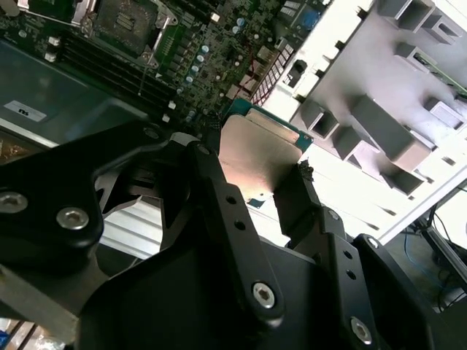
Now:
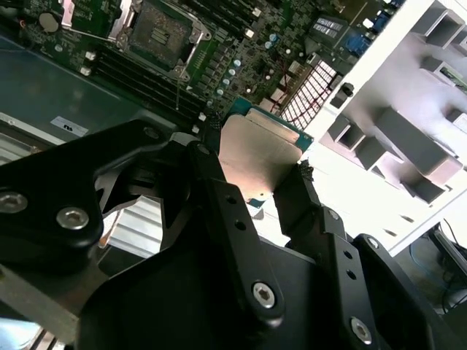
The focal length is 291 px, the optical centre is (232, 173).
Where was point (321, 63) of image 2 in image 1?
[287, 47]
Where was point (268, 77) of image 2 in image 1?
[237, 63]
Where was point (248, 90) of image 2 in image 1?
[217, 77]
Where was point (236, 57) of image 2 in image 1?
[204, 43]
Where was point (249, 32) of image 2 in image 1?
[214, 16]
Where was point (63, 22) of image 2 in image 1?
[20, 4]
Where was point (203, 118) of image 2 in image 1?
[173, 106]
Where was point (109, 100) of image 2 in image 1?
[76, 88]
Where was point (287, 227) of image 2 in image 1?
on the gripper
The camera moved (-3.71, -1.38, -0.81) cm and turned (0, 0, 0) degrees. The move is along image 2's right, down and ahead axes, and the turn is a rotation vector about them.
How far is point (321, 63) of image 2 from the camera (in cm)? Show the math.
In image 1: (287, 47)
Lens distortion: small
Without the rotation = (287, 47) rotated by (0, 0, 0) degrees = (287, 47)
Disparity in x = 287 - 321 = -34 px
Pixels from centre = 287 - 232 = 55 px
Depth = (focal length * move right - pixels from centre * move ahead) / disparity = (291 * (-3.71) - 55 * (-0.81)) / (-34) = (-1079.61 - (-44.55)) / (-34) = -1035.06 / (-34) = 30.4 cm
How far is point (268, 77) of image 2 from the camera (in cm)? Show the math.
In image 1: (237, 63)
Lens distortion: small
Without the rotation = (237, 63) rotated by (0, 0, 0) degrees = (237, 63)
Disparity in x = 237 - 268 = -31 px
Pixels from centre = 237 - 232 = 5 px
Depth = (focal length * move right - pixels from centre * move ahead) / disparity = (291 * (-3.71) - 5 * (-0.81)) / (-31) = (-1079.61 - (-4.05)) / (-31) = -1075.56 / (-31) = 34.7 cm
